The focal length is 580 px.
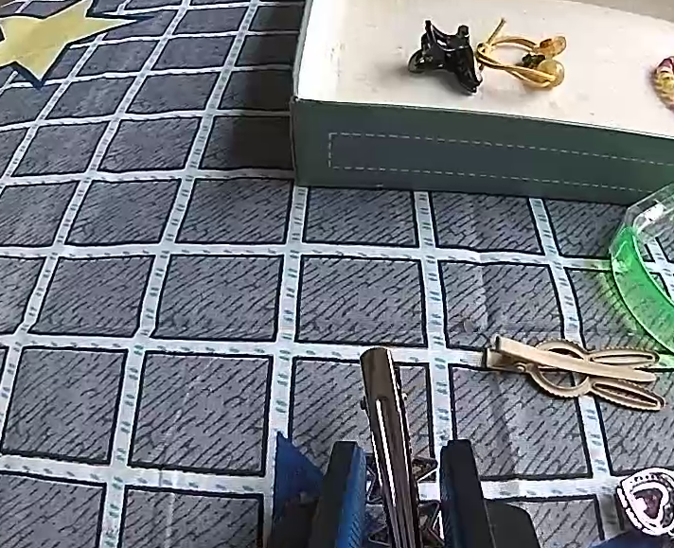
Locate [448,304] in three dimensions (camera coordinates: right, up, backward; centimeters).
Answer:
(3.3, -0.9, -17.2)

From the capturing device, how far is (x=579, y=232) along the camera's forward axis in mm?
196

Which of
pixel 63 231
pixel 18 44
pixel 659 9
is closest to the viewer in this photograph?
pixel 63 231

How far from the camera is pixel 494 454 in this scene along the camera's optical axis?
0.468ft

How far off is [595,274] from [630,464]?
68 millimetres

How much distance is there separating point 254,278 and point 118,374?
51 mm

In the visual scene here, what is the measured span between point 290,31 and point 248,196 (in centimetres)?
13.1

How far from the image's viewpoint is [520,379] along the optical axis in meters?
0.157

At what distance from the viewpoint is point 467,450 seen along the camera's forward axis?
107 millimetres

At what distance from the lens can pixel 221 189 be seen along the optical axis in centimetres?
20.9

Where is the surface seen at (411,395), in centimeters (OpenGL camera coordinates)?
(2.0, -3.3, -15.4)

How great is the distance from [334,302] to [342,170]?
0.170 ft

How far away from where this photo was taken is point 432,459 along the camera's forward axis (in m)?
0.141

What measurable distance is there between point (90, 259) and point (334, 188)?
89 mm

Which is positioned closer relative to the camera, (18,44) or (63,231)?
(63,231)

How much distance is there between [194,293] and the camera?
0.176 metres

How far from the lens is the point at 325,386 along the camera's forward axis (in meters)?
0.155

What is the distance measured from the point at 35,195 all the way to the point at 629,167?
226 mm

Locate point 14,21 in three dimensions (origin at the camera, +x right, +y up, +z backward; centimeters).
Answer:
(-21.8, 16.8, -32.0)

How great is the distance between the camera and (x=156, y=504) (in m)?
0.134

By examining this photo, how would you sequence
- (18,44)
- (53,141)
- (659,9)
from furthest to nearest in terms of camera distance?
(659,9), (18,44), (53,141)

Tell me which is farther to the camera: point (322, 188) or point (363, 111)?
point (322, 188)

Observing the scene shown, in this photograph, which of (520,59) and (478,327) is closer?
(478,327)
